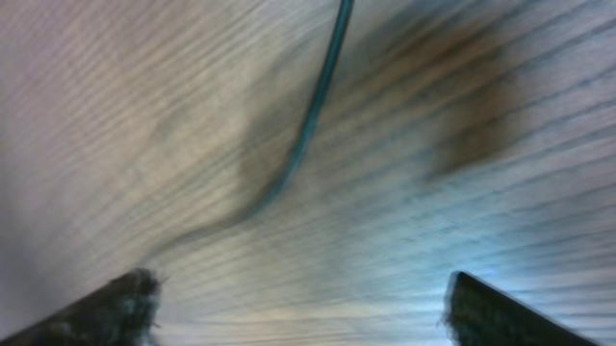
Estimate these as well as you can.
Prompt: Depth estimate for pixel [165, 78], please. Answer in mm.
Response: approximately 140 mm

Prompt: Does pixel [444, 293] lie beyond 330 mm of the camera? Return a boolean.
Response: false

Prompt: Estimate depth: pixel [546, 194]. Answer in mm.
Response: approximately 110 mm

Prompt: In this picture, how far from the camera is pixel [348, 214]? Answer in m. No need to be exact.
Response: approximately 0.14 m

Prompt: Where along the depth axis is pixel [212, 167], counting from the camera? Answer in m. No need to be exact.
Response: approximately 0.15 m

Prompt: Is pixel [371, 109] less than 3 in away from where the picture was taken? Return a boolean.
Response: false

